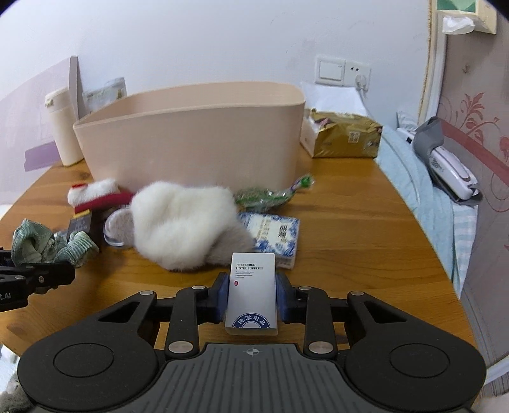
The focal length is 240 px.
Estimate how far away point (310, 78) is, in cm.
58.4
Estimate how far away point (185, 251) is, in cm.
18.2
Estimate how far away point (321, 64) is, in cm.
55.1
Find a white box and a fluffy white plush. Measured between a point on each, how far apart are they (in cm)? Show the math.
White box: pixel (251, 314), depth ≈ 11.7 cm
Fluffy white plush: pixel (181, 224), depth ≈ 19.1 cm
Difference in the image plane ≈ 7.5 cm
Depth difference = 19.1 - 11.7 = 7.4 cm
Straight-line distance = √(difference in the image plane² + depth difference²) = √(7.5² + 7.4²) = 10.5 cm
